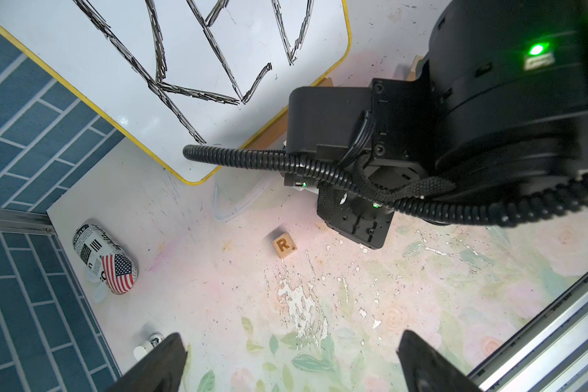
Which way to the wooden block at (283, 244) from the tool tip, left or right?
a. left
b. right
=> a.
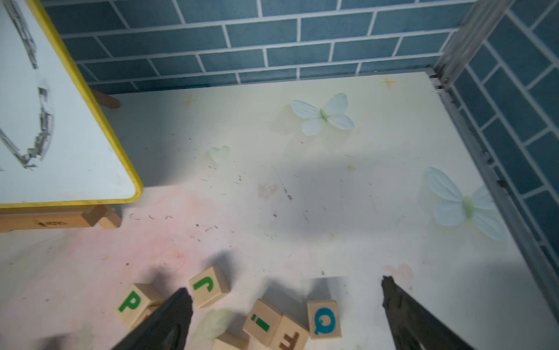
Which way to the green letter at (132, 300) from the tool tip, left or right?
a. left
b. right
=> a.
